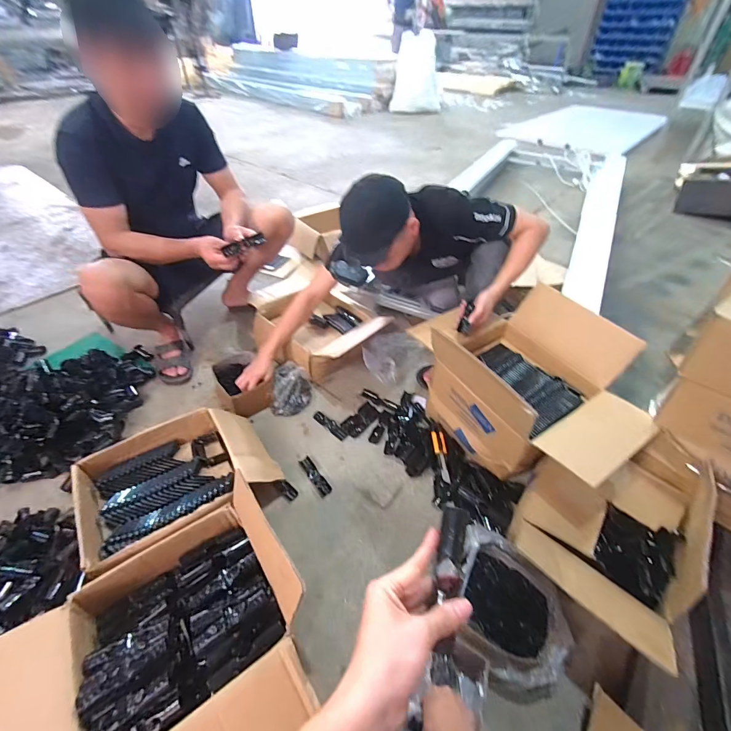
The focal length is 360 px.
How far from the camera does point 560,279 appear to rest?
1.324m

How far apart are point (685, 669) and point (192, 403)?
52.59 inches

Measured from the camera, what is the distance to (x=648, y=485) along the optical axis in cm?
85.0

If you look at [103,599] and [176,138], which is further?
[176,138]

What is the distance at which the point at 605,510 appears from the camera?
780 mm

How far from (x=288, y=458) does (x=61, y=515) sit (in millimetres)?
563

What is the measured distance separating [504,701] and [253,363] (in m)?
0.991

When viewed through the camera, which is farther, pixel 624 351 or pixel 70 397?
pixel 70 397

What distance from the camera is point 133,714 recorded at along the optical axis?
0.538 meters

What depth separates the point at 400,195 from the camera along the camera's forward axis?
875 millimetres

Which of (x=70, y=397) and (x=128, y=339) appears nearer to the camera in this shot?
(x=70, y=397)

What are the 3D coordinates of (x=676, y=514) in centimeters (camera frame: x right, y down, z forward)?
(69.1, 33.0, 80.5)

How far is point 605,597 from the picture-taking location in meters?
0.630

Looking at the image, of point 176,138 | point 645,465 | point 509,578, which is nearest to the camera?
point 509,578

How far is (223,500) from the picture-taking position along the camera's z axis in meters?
0.800

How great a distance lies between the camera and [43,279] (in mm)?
1715

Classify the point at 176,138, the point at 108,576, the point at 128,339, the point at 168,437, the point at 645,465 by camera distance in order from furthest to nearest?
the point at 128,339, the point at 176,138, the point at 168,437, the point at 645,465, the point at 108,576

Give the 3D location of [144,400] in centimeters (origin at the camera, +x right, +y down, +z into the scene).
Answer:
(-70.6, 11.1, 116.0)

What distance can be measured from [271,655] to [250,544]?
7.26 inches

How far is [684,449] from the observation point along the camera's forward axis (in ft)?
2.529

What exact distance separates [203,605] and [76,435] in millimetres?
654

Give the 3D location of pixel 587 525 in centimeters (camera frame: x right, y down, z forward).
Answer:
(47.1, 34.0, 76.8)

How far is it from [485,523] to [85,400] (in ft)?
3.807
